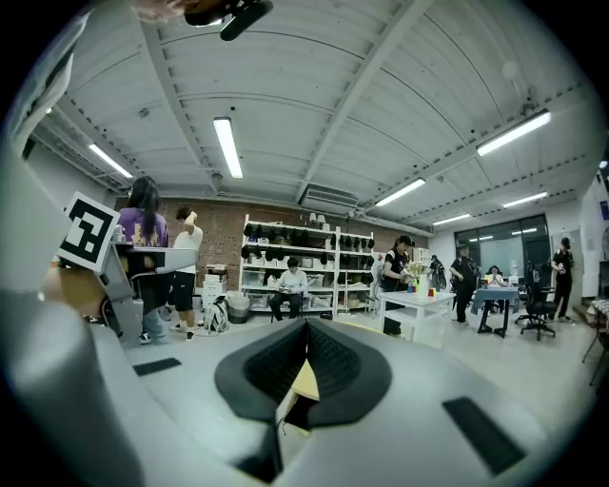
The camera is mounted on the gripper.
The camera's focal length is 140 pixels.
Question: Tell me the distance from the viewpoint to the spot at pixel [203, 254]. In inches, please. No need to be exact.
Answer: about 117 inches

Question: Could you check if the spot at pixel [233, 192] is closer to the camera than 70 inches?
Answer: no

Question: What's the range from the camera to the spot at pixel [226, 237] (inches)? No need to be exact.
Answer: about 125 inches

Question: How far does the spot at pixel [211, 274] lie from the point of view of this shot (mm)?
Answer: about 2686 millimetres

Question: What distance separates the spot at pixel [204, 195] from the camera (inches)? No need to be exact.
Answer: about 120 inches

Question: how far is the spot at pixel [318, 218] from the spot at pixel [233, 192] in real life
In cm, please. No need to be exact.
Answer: about 226 centimetres

